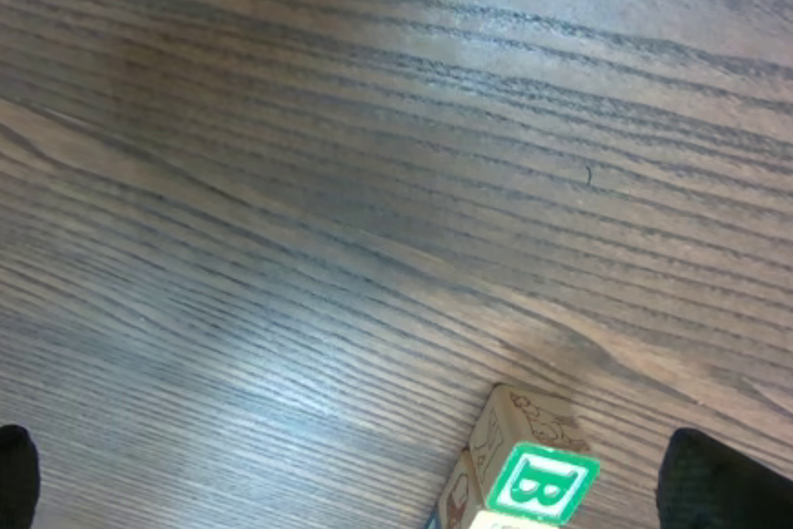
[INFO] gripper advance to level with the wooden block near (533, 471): 67 millimeters
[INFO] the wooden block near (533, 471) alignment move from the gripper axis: Right by 62 millimeters; down by 73 millimeters
